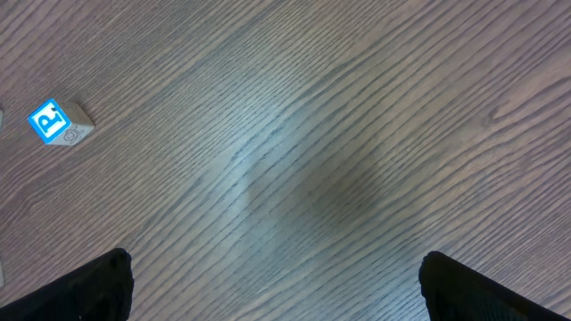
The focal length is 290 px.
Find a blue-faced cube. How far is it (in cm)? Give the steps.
Location: (60, 121)
Edges: (42, 138), (79, 107)
Apparent span = √((79 - 42)² + (138 - 107)²) = 48 px
Actual span ≈ 4.1 cm
Distance from the camera = focal length × actual span / apparent span = 290 × 4.1 / 48 = 24.8 cm
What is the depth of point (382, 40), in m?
0.26
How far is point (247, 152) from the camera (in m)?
0.27
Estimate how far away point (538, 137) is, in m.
0.26
